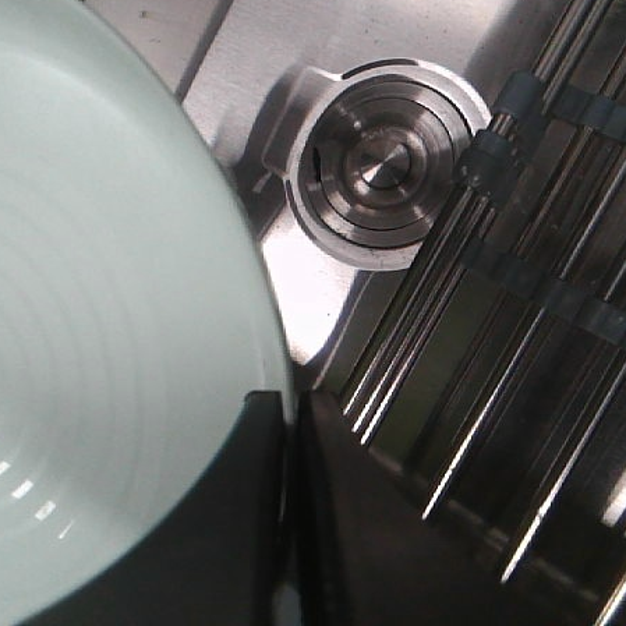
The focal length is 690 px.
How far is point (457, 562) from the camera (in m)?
0.07
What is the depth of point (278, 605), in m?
0.10
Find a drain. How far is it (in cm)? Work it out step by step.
Pixel: (385, 127)
Edge pixels: (318, 242), (414, 61)
Apparent size = √((414 - 318)² + (242 - 61)²) = 205 px
Physical size ≈ 13.9 cm
Depth = focal length × physical size / apparent size = 690 × 13.9 / 205 = 46.8 cm
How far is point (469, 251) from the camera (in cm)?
25.1
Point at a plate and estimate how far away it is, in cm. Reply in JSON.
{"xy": [63, 322], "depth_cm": 15.3}
